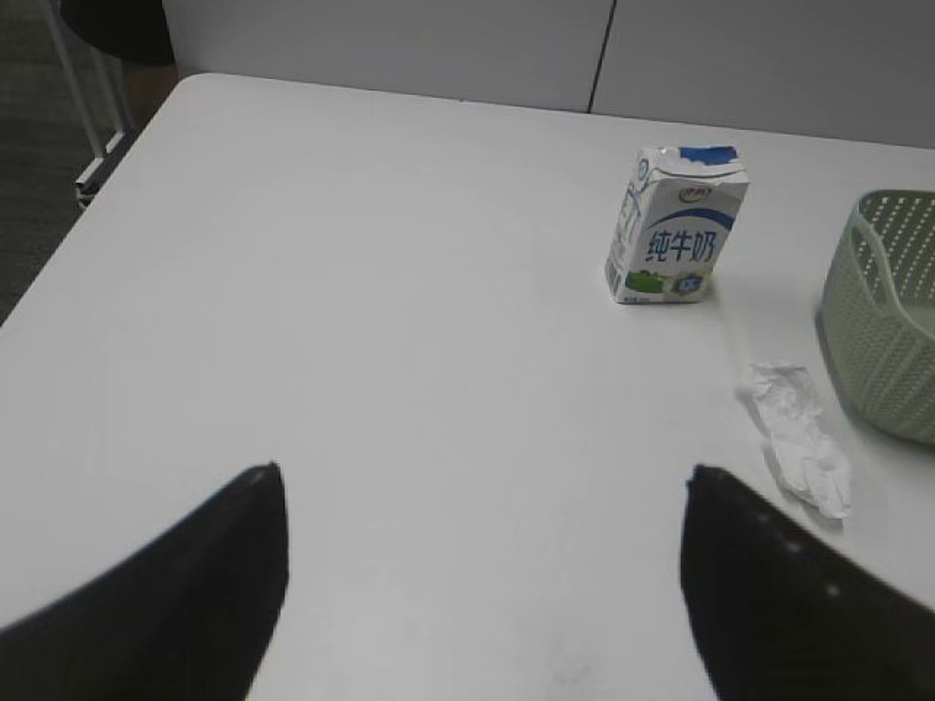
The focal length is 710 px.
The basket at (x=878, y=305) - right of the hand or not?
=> Yes
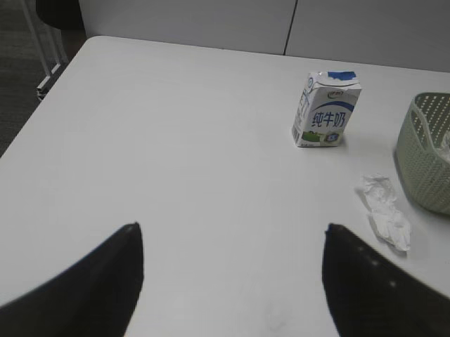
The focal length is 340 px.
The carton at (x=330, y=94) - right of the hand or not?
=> Yes
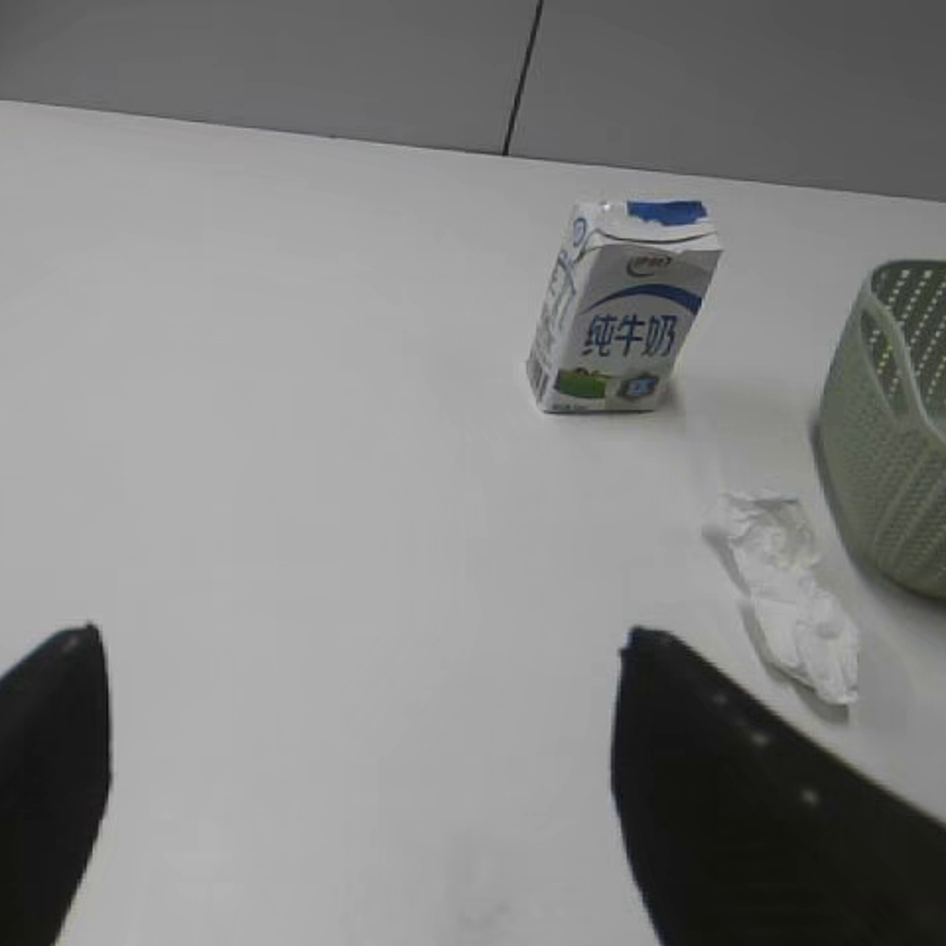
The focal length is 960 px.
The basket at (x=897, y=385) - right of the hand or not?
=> Yes
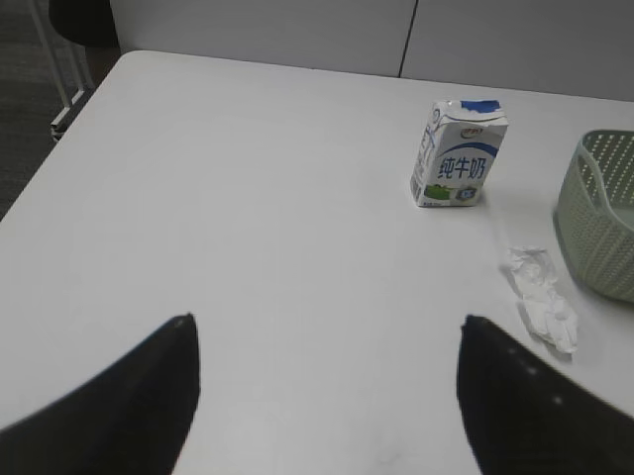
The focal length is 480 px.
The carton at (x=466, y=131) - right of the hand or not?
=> Yes
